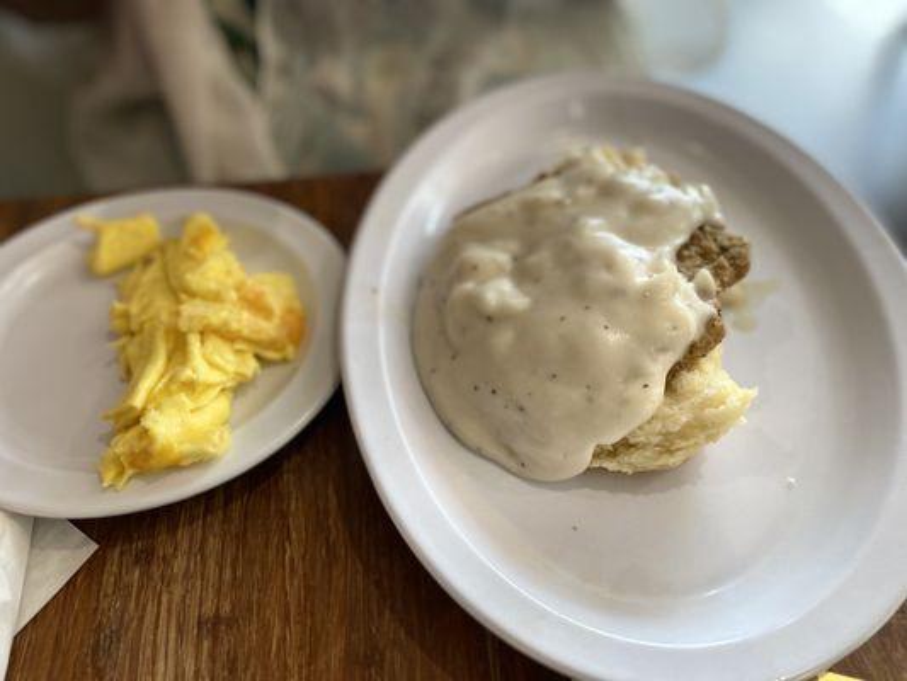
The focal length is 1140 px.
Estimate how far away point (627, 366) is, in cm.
45.3
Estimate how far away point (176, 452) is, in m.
0.455
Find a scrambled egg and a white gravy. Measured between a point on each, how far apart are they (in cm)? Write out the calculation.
Scrambled egg: pixel (184, 339), depth ≈ 48.9 cm
White gravy: pixel (560, 312), depth ≈ 46.6 cm
Difference in the image plane ≈ 15.9 cm
Depth difference = 48.9 - 46.6 = 2.3 cm
Total distance = √(difference in the image plane² + depth difference²) = √(15.9² + 2.3²) = 16.1 cm
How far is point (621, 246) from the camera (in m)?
0.481
